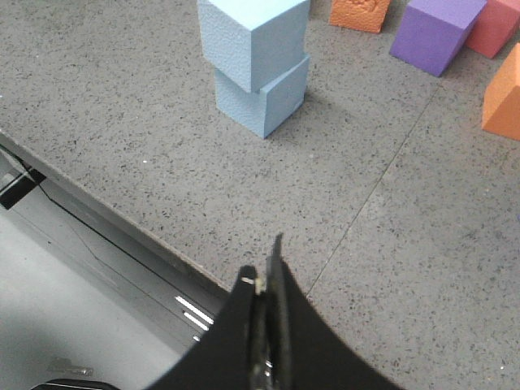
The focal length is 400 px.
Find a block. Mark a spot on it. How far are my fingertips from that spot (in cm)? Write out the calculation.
Where the fingertips would meet: at (267, 295), depth ≈ 11.7 cm
Block: at (252, 38), depth ≈ 27.5 cm
Forward = object depth - fingertip depth = 27.5 - 11.7 = 15.8 cm
Right of the fingertips ≈ -0.7 cm
Down from the fingertips ≈ -13.3 cm
Total distance = √(forward² + right² + down²) = √(15.8² + (-0.7)² + (-13.3)²) = 20.7 cm
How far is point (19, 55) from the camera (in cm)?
41.4
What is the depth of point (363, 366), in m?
0.07
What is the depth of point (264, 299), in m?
0.10
